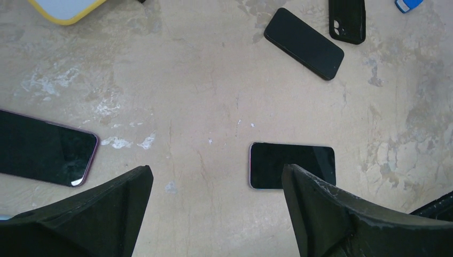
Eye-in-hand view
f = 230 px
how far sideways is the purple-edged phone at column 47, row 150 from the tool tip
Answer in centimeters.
21.4 centimeters to the left
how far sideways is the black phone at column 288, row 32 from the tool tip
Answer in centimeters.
11.0 centimeters to the right
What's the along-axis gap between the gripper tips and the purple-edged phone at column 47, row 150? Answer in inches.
3.5 inches
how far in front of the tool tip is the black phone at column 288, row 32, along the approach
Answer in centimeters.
31.0 centimeters
